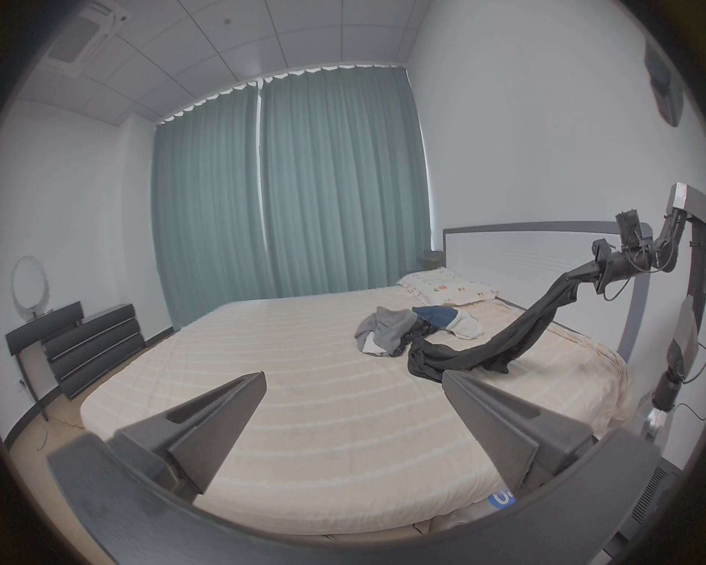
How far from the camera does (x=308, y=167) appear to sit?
5.486ft

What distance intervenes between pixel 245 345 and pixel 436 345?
808 mm

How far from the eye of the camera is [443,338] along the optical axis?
714mm

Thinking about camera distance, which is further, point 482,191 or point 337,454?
point 482,191

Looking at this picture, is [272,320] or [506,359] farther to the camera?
[272,320]

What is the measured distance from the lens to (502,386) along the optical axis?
39.8 centimetres

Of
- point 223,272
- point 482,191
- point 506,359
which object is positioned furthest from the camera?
point 223,272

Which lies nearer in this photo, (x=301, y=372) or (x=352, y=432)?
(x=352, y=432)

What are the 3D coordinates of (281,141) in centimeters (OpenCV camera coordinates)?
(-72.5, -143.2, 159.7)

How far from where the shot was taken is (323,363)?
0.645 m

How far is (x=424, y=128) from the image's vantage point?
1.535 meters

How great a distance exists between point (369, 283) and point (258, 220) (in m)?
1.302

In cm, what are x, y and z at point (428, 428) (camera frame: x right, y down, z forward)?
(16.9, 32.7, 34.5)

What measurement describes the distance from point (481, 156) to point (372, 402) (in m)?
1.415

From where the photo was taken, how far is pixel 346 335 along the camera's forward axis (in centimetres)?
84.0

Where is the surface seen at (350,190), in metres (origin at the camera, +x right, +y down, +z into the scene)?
(-0.018, -0.889, 1.742)

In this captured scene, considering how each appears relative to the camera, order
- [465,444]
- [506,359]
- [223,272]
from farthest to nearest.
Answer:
[223,272], [506,359], [465,444]

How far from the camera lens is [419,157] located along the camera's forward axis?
169.3cm

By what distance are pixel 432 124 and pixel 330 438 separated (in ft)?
7.280

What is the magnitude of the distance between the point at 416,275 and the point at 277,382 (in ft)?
4.088

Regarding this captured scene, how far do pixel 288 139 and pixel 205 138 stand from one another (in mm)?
1065

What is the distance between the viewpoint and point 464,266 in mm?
1280

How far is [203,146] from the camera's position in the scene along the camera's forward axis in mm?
1530
